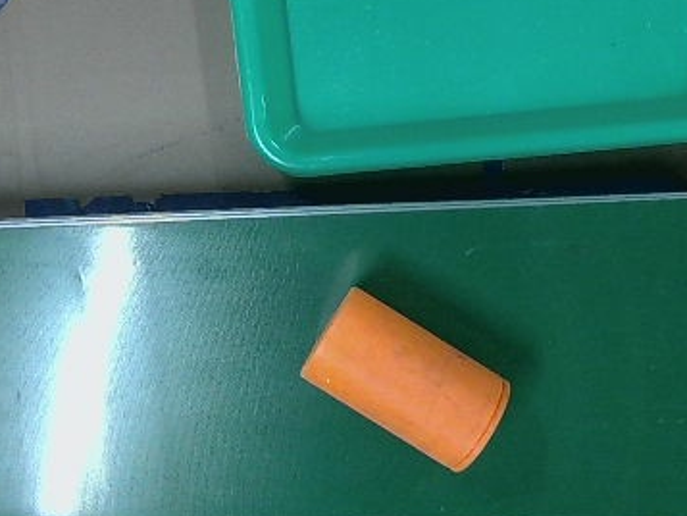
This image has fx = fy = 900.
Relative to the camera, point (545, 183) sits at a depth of 18 in.
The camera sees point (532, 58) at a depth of 17 in.
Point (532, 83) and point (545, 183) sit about 2 in from each other.
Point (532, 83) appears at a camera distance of 17 in.
